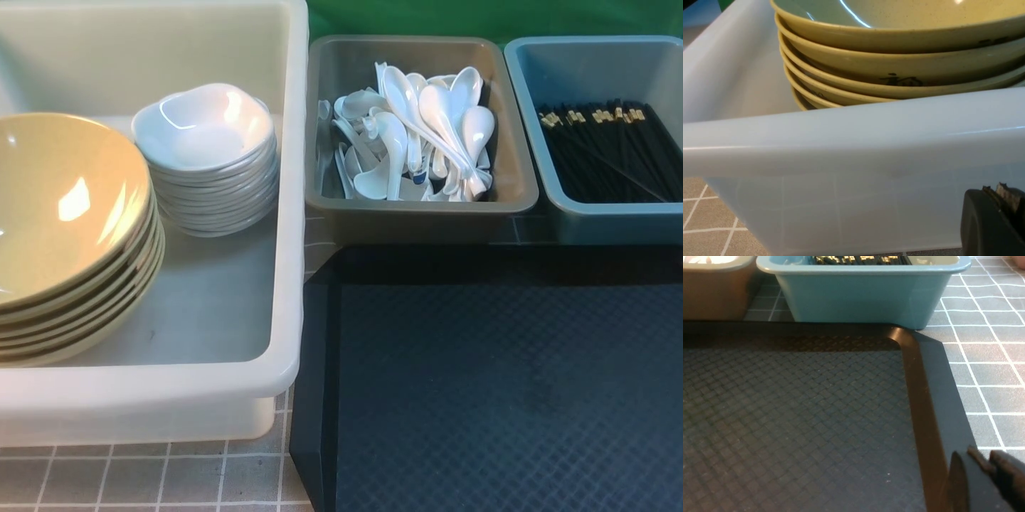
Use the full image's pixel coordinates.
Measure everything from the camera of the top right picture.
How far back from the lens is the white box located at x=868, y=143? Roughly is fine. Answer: Maybe 0.13 m.
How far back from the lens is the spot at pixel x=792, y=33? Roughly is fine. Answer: Maybe 0.22 m.
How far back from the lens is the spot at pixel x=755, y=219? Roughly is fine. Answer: Maybe 0.21 m.
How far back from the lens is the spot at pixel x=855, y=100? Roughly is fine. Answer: Maybe 0.21 m.
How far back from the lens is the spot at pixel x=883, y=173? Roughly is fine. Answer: Maybe 0.13 m.
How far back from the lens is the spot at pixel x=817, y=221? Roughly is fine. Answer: Maybe 0.21 m.
